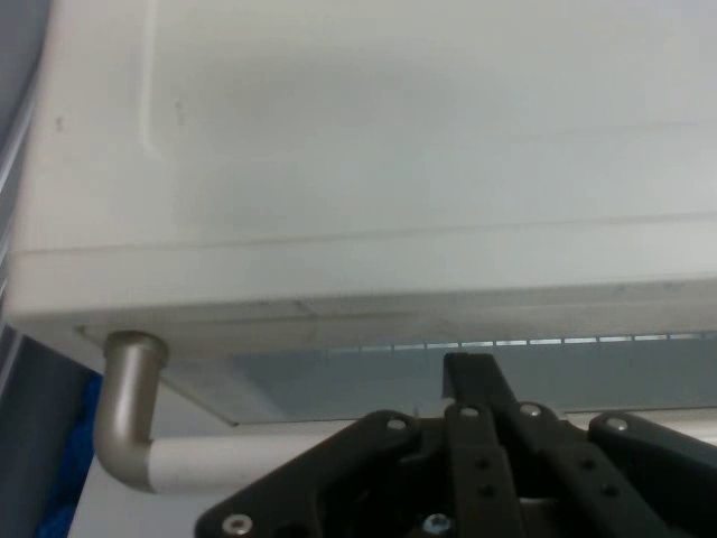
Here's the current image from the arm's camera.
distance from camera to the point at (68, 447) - 73.1 cm
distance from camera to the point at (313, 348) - 24.8 cm
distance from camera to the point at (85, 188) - 22.8 cm
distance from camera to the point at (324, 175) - 22.4 cm
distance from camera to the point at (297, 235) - 21.7 cm
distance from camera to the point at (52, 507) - 70.4 cm
